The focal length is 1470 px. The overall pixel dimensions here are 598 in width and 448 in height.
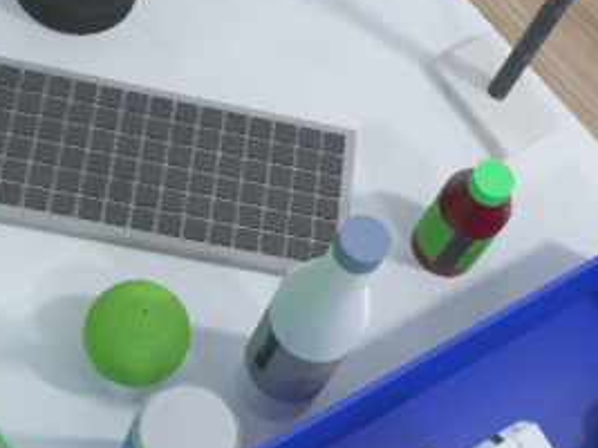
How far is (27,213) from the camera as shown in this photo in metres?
1.031

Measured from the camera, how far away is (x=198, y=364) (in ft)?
3.367

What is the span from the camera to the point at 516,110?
46.08 inches

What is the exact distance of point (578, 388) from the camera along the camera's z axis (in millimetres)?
1086

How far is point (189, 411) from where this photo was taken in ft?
2.885

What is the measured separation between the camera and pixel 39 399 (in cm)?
98.8

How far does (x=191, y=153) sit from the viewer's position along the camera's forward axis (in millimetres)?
1080

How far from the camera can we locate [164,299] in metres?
0.974
